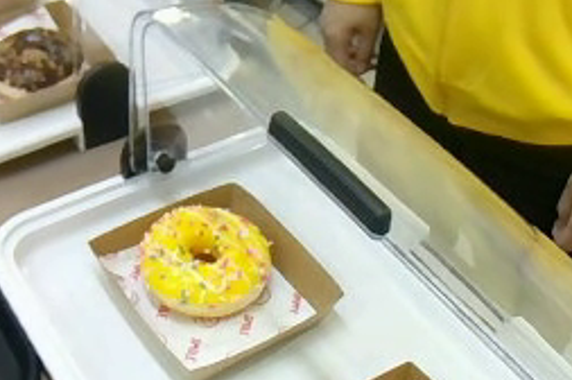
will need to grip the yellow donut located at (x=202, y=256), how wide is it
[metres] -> It's about 0.09 metres across.
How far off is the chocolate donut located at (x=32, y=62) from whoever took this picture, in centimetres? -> The chocolate donut located at (x=32, y=62) sits about 73 centimetres away.
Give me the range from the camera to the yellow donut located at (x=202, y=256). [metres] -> About 0.59 metres from the camera.
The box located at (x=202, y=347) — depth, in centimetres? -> Maybe 55 centimetres.
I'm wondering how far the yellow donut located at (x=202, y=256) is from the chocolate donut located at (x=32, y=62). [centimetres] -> I get 30 centimetres.
